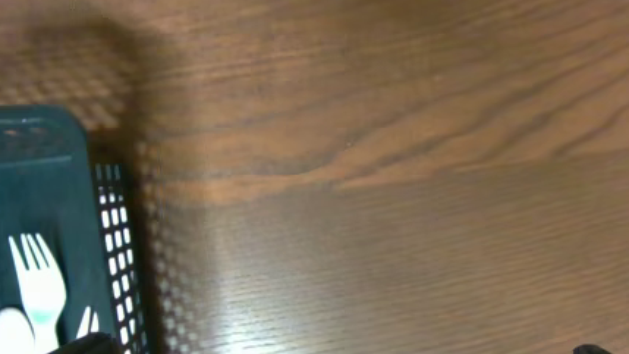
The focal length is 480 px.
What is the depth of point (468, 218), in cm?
30.8
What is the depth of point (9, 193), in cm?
28.7
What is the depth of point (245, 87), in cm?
29.6
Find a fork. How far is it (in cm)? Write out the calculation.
Position in the image: (43, 291)
Edge pixels: (20, 297), (65, 288)
Size in pixels = √((65 − 20)² + (297 − 288)²) = 46 px
Actual size ≈ 2.7 cm
Depth = focal length × actual size / size in pixels = 480 × 2.7 / 46 = 28.2 cm
